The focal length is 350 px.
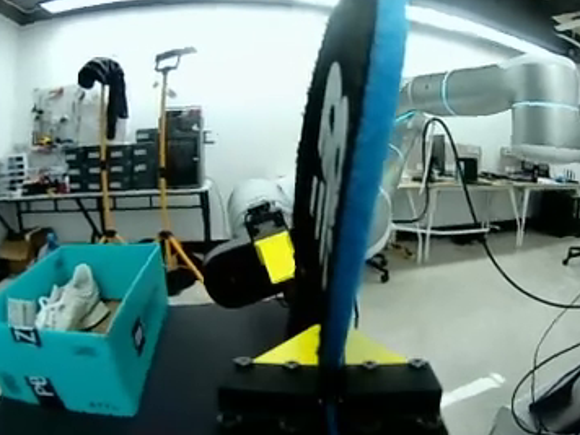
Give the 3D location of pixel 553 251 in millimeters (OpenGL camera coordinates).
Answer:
(3070, -438, -3163)

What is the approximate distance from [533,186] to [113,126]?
4547 millimetres

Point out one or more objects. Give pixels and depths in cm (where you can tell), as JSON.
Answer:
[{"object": "teal box", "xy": [79, 344], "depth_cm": 38.5}, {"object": "insole", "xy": [346, 165]}]

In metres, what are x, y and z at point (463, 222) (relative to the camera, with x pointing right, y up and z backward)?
(2.119, -0.071, -3.836)

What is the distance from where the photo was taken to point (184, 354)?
2.011ft

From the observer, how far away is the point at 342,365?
0.085m

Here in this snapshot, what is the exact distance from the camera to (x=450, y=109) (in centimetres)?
60.7

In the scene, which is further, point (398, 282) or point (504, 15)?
point (504, 15)

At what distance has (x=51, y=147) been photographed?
3060 mm

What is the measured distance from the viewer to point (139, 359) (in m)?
0.509

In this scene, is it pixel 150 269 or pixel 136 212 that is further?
pixel 136 212

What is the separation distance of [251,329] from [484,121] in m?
4.151

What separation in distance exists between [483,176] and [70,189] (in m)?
4.479

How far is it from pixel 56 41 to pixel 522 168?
6150 millimetres

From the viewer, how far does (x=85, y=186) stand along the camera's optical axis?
9.174 feet

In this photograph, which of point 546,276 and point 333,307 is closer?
point 333,307

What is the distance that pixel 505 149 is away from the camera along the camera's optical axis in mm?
3811

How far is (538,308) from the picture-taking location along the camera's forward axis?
207.6 cm
